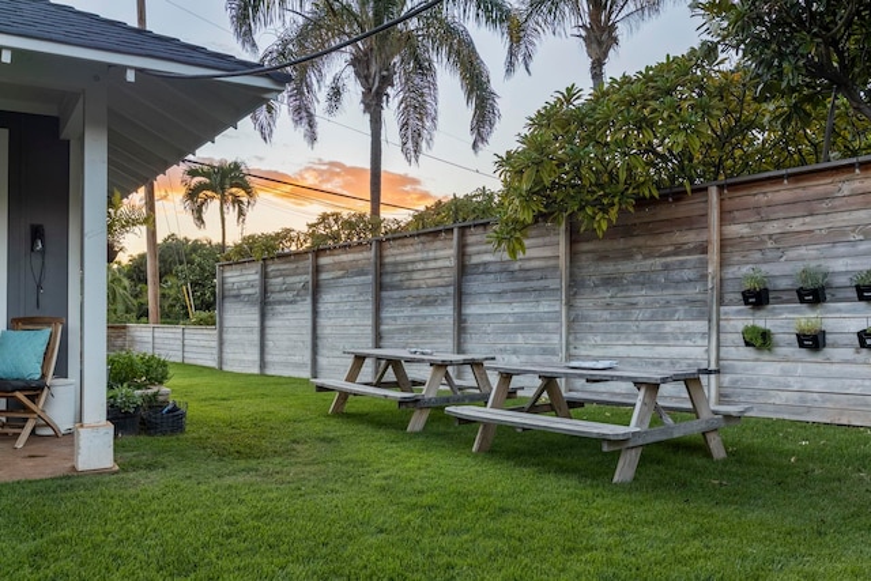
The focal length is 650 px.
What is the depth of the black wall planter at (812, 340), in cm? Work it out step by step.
Endpoints: (796, 340), (825, 340)
Actual size ≈ 21.5 cm
Apparent size = 825 − 796 = 29 px
Distance from the camera = focal length × actual size / apparent size = 650 × 21.5 / 29 = 481.9 cm
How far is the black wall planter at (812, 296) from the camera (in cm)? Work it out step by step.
Endpoints: (796, 295), (826, 295)
Actual size ≈ 21.7 cm
Apparent size = 826 − 796 = 30 px
Distance from the camera = focal length × actual size / apparent size = 650 × 21.7 / 30 = 470.2 cm
